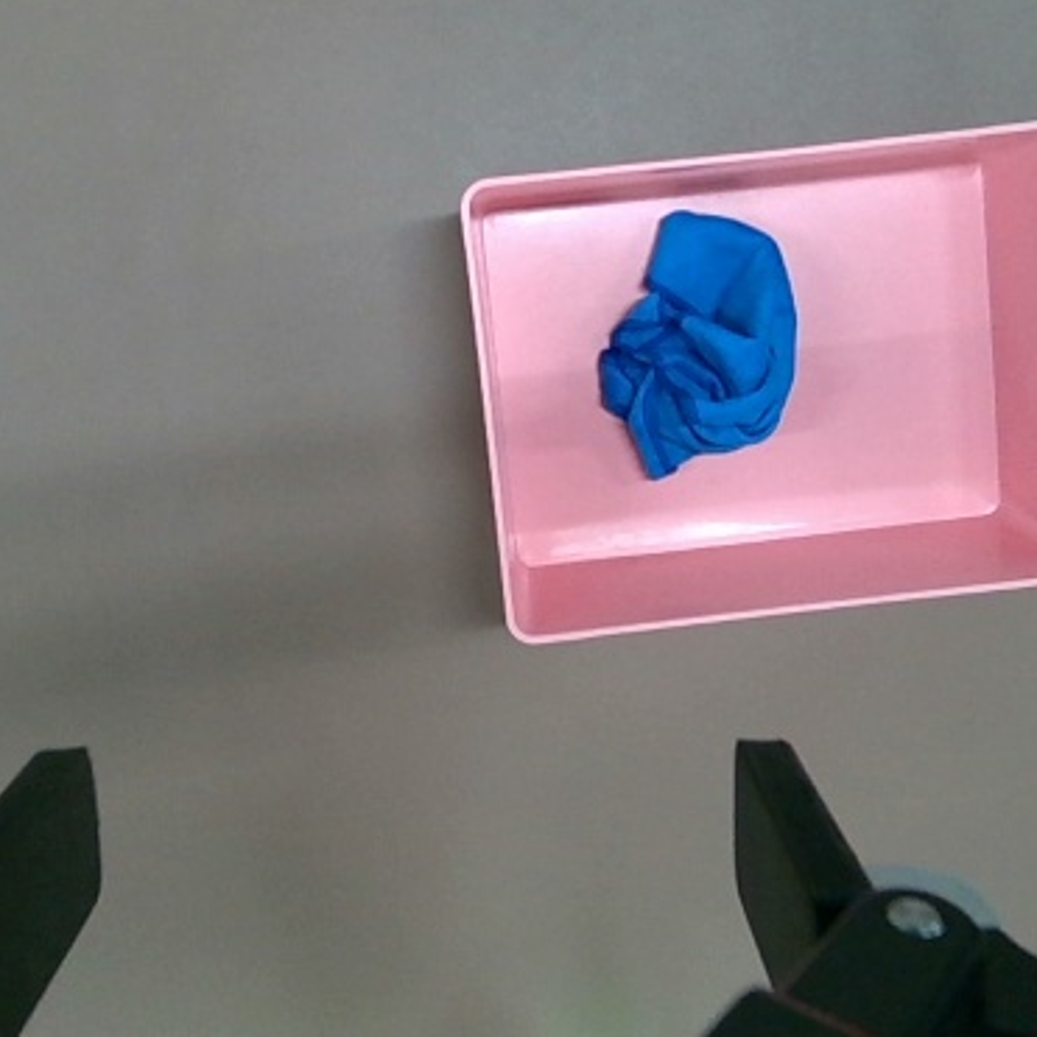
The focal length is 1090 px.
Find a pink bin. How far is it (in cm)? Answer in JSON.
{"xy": [932, 465], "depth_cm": 65.2}
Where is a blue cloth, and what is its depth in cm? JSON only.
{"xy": [700, 359], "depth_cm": 59.8}
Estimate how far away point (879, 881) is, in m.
0.687
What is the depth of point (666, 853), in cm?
68.3
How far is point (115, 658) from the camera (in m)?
0.661
